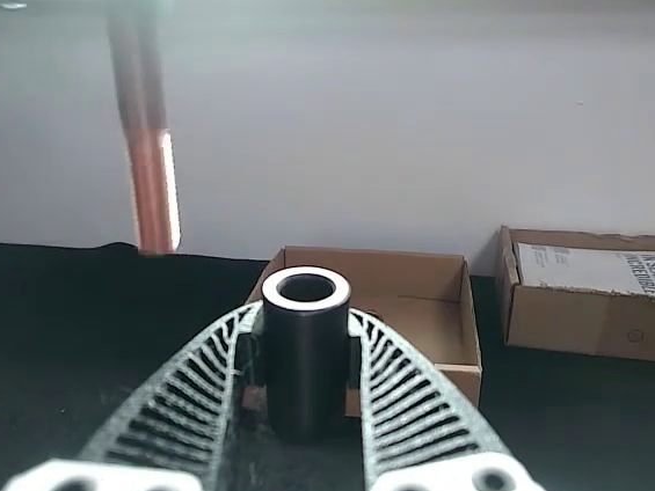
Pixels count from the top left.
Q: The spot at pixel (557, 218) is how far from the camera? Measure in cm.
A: 45.5
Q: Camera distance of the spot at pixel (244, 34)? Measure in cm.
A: 43.4
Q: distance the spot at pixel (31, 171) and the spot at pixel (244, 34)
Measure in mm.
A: 268
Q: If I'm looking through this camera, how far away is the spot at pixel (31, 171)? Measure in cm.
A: 52.9
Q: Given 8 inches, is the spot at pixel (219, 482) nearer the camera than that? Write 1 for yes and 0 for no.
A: 1
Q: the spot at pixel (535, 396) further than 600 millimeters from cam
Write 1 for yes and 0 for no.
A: 0
